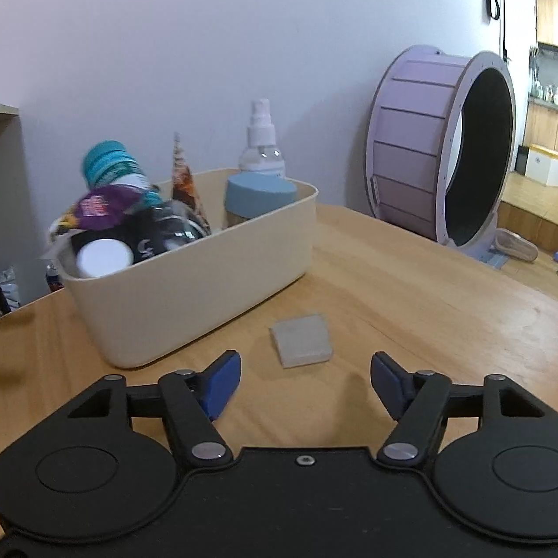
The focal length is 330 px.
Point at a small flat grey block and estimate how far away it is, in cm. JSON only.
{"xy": [302, 340], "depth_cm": 20.1}
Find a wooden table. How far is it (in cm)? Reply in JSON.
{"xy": [450, 321], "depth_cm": 22.5}
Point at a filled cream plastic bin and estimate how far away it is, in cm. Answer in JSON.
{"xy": [191, 277], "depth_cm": 17.5}
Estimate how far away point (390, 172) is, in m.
0.97
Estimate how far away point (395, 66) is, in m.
0.88
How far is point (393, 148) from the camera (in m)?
0.92
